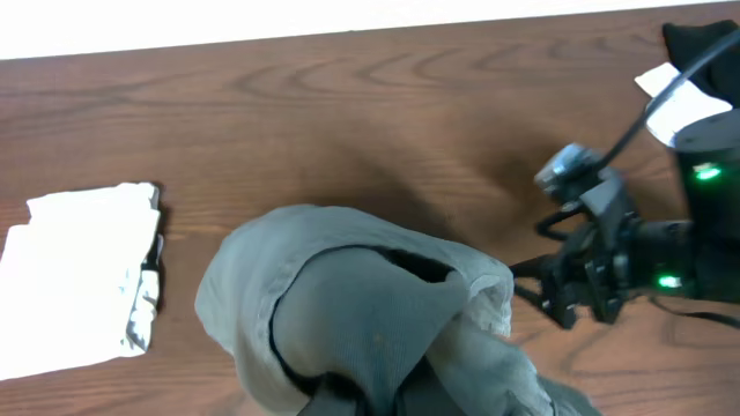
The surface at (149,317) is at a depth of 431 millimetres.
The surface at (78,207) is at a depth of 469 millimetres.
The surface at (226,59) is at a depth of 624 millimetres.
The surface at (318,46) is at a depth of 639 millimetres.
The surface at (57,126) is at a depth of 562 millimetres.
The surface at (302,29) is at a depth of 643 millimetres.
